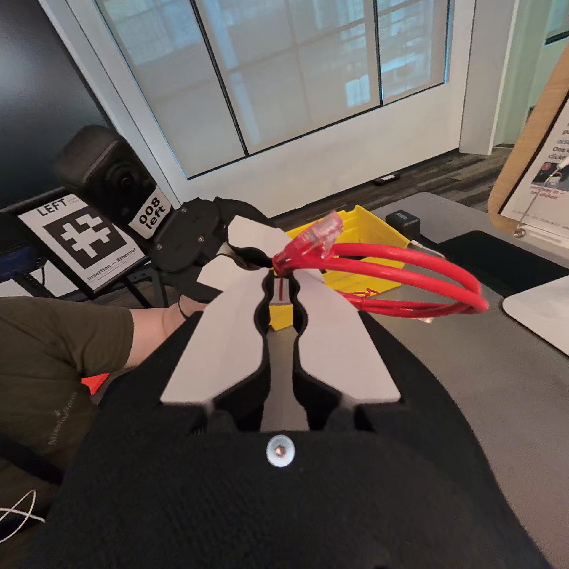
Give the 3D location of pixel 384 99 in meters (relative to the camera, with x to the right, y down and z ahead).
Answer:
(1.070, -1.989, 2.562)

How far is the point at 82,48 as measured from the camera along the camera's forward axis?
6.155 ft

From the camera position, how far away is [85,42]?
6.212 ft

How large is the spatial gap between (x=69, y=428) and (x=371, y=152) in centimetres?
325.8

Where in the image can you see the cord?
(399, 271)

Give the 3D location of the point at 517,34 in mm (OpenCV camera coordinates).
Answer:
(2182, -2343, 2235)

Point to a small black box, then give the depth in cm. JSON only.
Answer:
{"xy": [401, 221], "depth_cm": 53.6}

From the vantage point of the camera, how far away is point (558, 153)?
25.9 centimetres

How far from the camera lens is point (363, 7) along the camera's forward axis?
2166mm

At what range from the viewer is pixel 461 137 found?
2.84 m

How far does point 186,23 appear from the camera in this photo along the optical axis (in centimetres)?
202.3

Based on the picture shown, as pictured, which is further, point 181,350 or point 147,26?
point 147,26

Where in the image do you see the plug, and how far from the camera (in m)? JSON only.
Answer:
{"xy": [324, 231], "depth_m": 0.085}

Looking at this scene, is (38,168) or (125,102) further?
(125,102)

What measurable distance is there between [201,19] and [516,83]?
3.08m

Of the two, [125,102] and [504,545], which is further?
[125,102]

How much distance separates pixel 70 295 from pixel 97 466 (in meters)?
3.14

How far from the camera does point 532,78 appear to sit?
230.4 cm

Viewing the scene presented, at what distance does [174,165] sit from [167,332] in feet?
8.64

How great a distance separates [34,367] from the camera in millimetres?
310
